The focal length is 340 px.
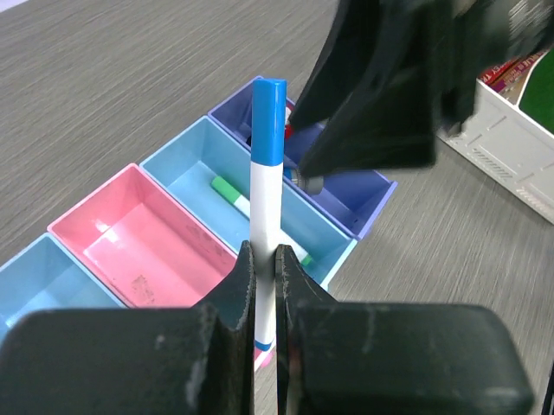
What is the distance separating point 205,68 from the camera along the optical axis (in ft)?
1.31

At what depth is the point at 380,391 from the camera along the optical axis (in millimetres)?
30

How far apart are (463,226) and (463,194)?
0.150 feet

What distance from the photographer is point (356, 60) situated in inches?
8.16

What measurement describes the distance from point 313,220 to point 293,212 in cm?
2.2

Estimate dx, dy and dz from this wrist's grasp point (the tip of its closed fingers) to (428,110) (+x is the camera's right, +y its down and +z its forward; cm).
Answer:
(7.5, -6.6, 1.3)

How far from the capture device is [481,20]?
0.14 metres

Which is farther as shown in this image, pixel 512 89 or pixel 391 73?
pixel 512 89

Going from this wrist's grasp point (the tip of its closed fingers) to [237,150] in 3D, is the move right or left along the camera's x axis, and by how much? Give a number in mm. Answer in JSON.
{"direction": "left", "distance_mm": 31}

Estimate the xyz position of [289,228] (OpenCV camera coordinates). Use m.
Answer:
(0.011, 0.018, 0.326)

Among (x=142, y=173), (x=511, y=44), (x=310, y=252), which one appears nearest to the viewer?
(x=511, y=44)

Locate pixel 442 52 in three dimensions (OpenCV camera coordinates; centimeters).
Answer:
(6.8, -6.4, 13.8)

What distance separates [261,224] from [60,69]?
1.129 feet

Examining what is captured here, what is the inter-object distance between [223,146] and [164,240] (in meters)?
0.10

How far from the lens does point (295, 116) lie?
23.5cm

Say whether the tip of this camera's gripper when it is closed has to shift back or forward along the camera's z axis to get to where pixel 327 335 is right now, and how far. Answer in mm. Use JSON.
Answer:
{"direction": "back", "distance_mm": 114}

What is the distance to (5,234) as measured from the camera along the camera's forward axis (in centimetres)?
27.9

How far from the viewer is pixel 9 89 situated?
32.8 centimetres

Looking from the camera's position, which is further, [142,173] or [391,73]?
[142,173]

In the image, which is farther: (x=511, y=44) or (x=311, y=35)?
(x=311, y=35)

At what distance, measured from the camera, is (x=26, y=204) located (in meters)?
0.29

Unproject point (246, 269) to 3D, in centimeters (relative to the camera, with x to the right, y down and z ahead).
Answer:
(-1.0, 2.0, 11.2)

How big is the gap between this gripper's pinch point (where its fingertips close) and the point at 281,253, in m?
0.02

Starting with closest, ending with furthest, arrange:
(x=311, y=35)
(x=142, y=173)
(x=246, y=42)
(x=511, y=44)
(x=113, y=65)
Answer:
(x=511, y=44) → (x=142, y=173) → (x=113, y=65) → (x=246, y=42) → (x=311, y=35)

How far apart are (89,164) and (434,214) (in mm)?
377

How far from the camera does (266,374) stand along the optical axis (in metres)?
0.29

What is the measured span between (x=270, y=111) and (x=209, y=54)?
0.34m
